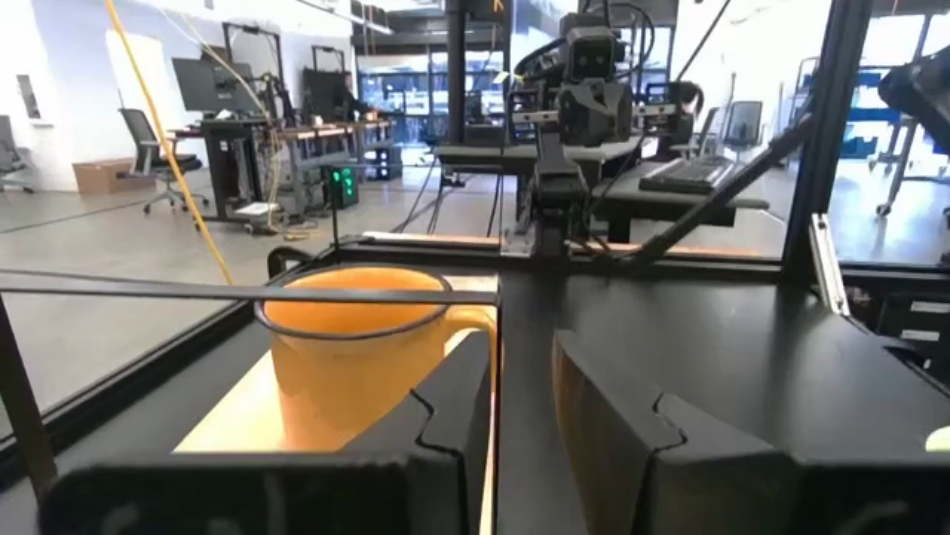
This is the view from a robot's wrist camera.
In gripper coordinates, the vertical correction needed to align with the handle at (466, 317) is 80 mm down.
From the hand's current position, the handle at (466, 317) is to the left.
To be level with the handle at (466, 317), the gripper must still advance 189 mm.
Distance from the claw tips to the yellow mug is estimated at 154 mm.
